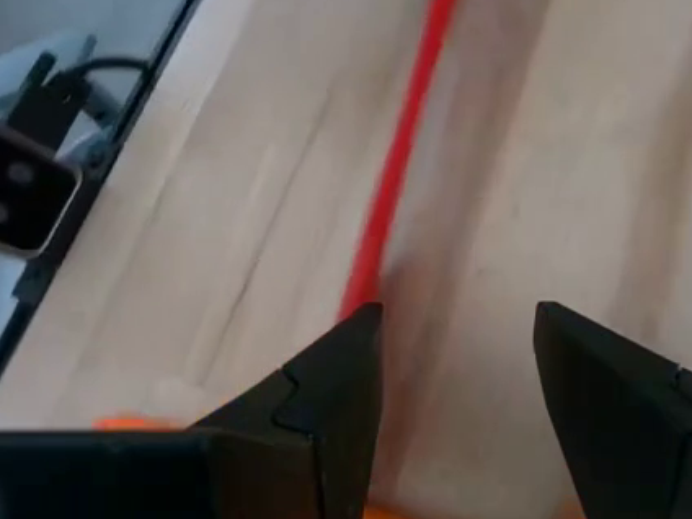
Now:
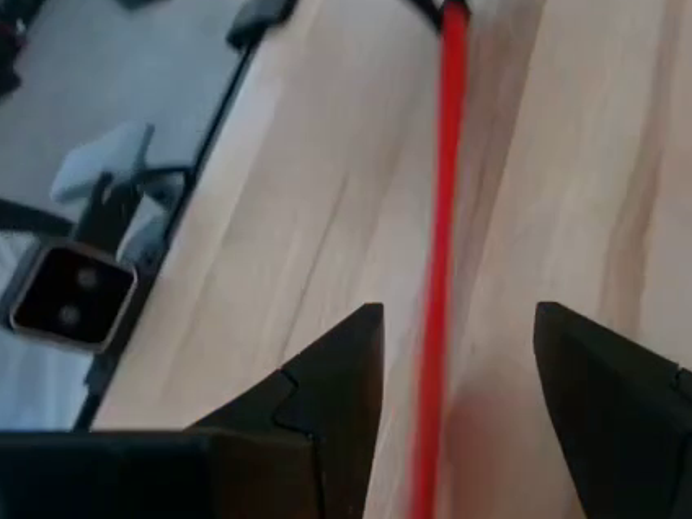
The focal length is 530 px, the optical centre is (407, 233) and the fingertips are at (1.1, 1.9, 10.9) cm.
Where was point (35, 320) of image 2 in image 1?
out of view
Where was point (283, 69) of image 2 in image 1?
out of view
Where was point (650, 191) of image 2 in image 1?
out of view
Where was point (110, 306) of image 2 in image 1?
[48, 209]
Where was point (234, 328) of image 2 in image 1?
[193, 244]
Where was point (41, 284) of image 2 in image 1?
out of view
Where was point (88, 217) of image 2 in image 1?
[24, 100]
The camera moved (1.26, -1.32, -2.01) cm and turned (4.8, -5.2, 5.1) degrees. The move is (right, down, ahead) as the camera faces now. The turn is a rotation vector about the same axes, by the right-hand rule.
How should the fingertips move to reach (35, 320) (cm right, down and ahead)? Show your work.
Match in image 1: out of view, so can't triangulate
Depth by eye: about 22.9 cm
Right of the camera: about -16.3 cm
Down from the camera: about 3.8 cm
From the fingertips = (right, down, depth) - fingertips = (-16.3, 3.8, 22.9) - (1.1, 1.9, 10.9) = (-17.4, 1.9, 12.0) cm
Is that point where the fingertips would close? no
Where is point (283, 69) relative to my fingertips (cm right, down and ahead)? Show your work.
Match in image 1: out of view, so can't triangulate
Depth by eye: about 28.5 cm
Right of the camera = (x - centre x) * depth / focal length = (283 - 407) * 28.5 / 530 = -6.7 cm
Down from the camera = (y - centre y) * depth / focal length = (69 - 233) * 28.5 / 530 = -8.8 cm
From the fingertips = (right, down, depth) - fingertips = (-6.7, -8.8, 28.5) - (1.1, 1.9, 10.9) = (-7.8, -10.7, 17.6) cm
Is that point where the fingertips would close? no
